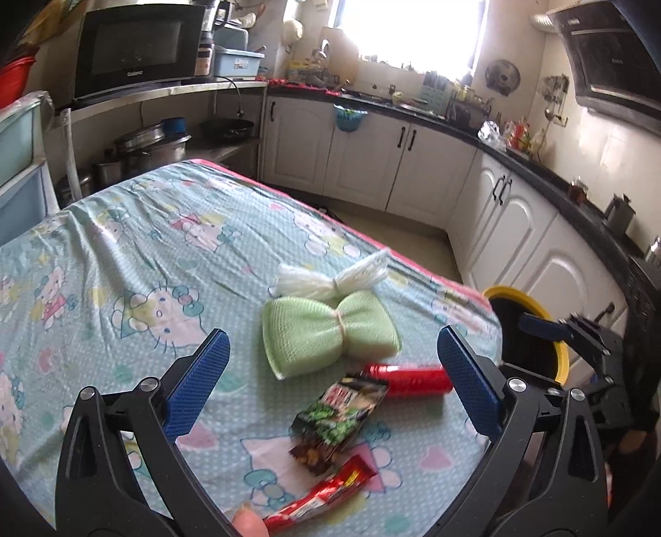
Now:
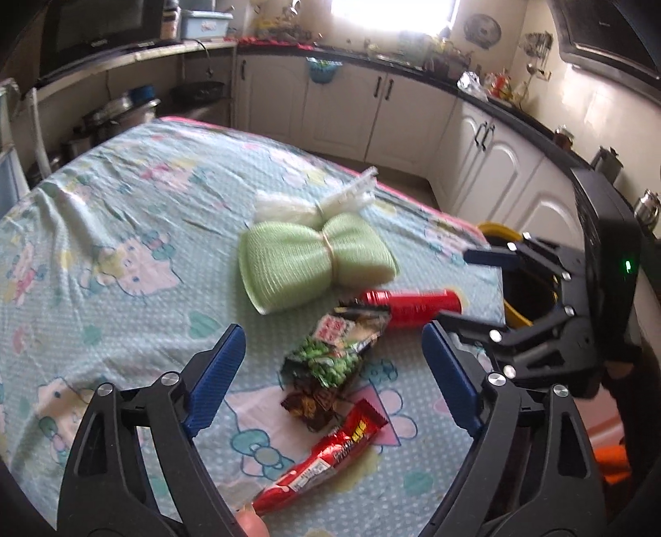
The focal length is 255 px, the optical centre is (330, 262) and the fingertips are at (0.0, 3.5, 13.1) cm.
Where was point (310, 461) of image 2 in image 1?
[308, 498]
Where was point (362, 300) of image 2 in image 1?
[366, 373]
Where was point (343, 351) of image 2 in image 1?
[345, 416]
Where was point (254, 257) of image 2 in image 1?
[275, 329]
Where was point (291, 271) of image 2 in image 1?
[307, 345]
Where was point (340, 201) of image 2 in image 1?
[355, 278]
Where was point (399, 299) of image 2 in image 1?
[398, 373]
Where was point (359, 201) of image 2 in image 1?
[373, 277]
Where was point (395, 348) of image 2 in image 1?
[391, 413]
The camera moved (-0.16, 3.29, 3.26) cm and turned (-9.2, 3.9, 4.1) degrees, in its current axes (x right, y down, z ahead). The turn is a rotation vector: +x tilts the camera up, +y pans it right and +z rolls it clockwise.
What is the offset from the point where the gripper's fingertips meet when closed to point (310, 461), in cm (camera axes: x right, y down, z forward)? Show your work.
Match in image 1: (308, 498)
Lens distortion: too large to triangulate
Estimated depth ≈ 11.4 cm
Right of the camera ≈ -1.1 cm
Down from the camera ≈ 11.5 cm
From the fingertips = (right, down, depth) - fingertips = (-1.1, 11.5, 11.4) - (0.0, 3.5, 13.1) = (-1.1, 8.0, -1.7) cm
Would closing now pinch that exact spot? no
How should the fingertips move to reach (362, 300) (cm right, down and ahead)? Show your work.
Match in image 1: (366, 373)
Lens distortion: too large to triangulate
Estimated depth ≈ 19.1 cm
Right of the camera = (x - centre x) * depth / focal length = (362 - 330) * 19.1 / 255 = 2.4 cm
Down from the camera = (y - centre y) * depth / focal length = (300 - 262) * 19.1 / 255 = 2.8 cm
From the fingertips = (right, down, depth) - fingertips = (2.4, 2.8, 19.1) - (0.0, 3.5, 13.1) = (2.4, -0.7, 6.0) cm
Would closing now pinch that exact spot? no
